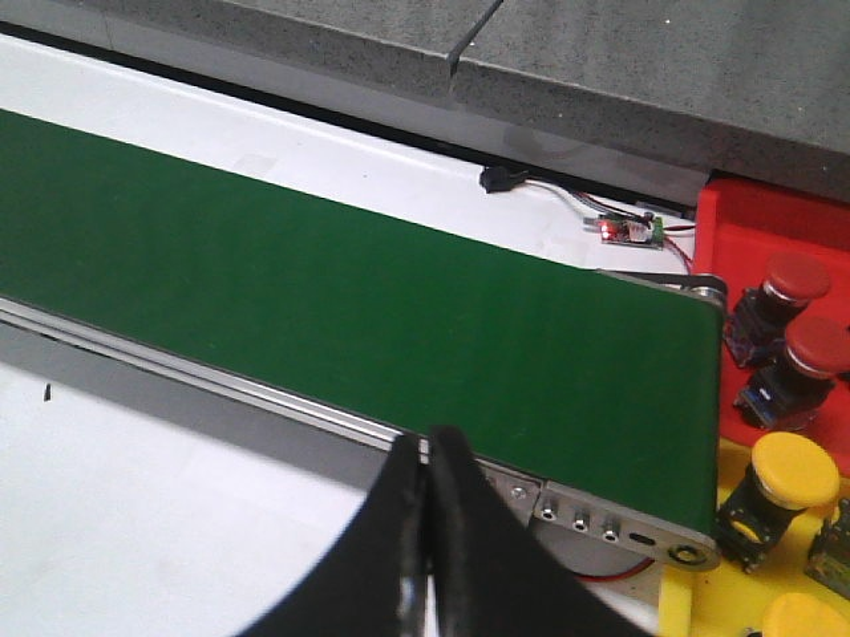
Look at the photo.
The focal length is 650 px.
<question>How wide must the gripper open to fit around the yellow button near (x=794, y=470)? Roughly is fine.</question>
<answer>4 cm</answer>
